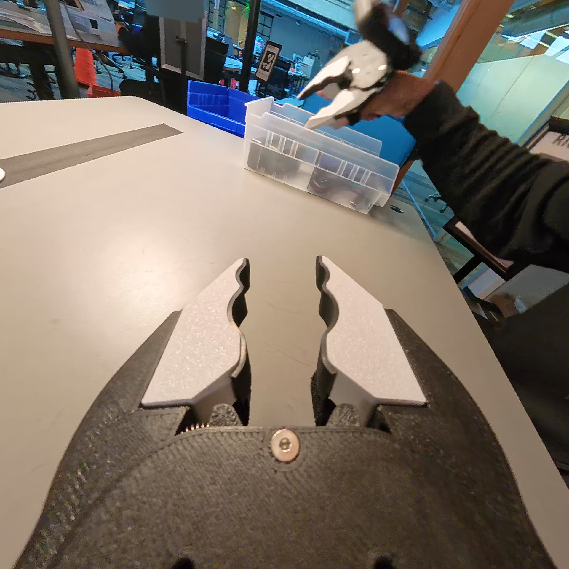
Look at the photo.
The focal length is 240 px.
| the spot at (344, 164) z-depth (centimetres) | 43 |
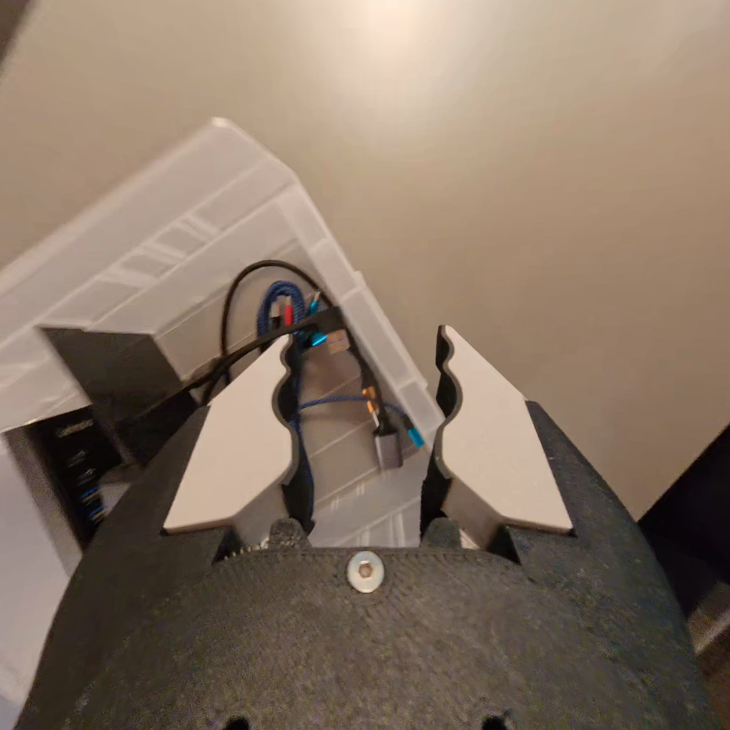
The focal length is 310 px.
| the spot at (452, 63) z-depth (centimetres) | 20 |
